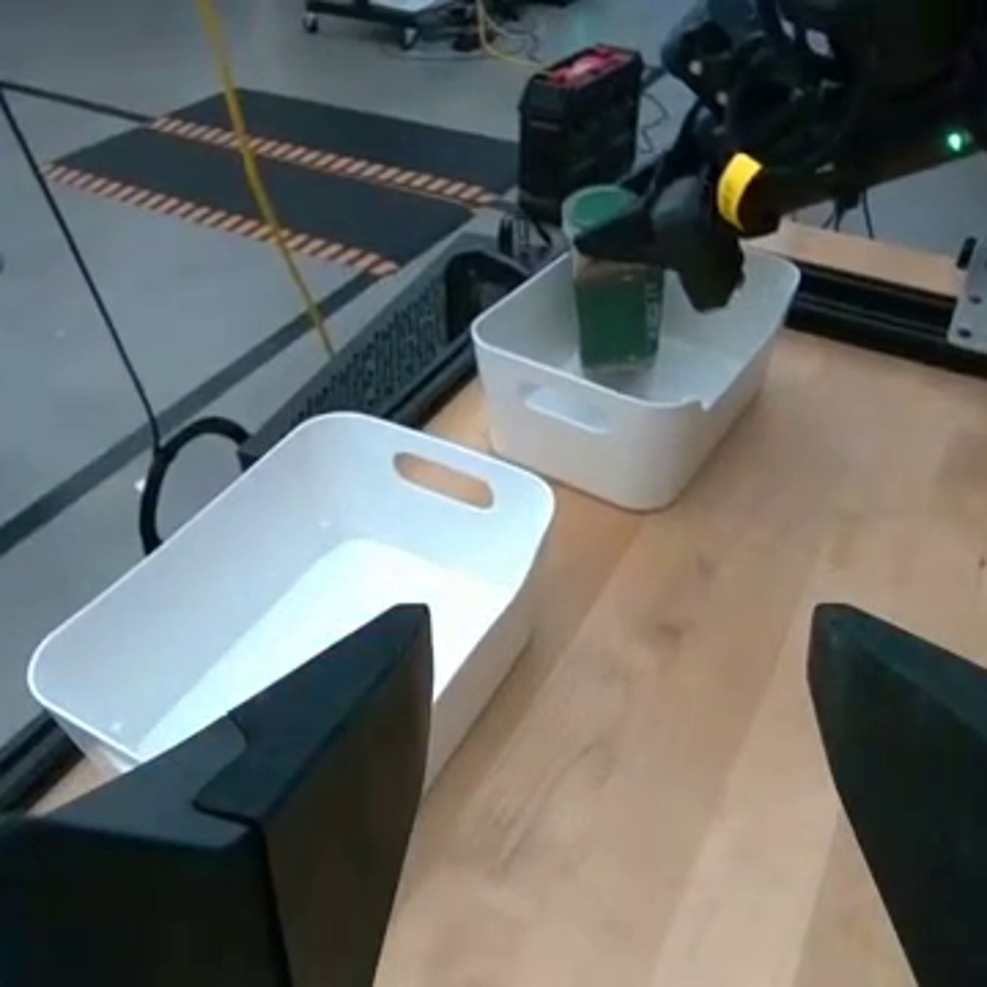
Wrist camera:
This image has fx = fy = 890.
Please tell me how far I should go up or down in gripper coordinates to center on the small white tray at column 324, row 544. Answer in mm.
Move the gripper 126 millimetres down.
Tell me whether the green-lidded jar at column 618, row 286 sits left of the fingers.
No
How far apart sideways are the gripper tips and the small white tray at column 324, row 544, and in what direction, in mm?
About 124 millimetres left.
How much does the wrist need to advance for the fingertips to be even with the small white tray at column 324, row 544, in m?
0.340 metres along the approach axis.
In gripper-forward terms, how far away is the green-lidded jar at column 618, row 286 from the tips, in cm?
Roughly 43.3 centimetres.
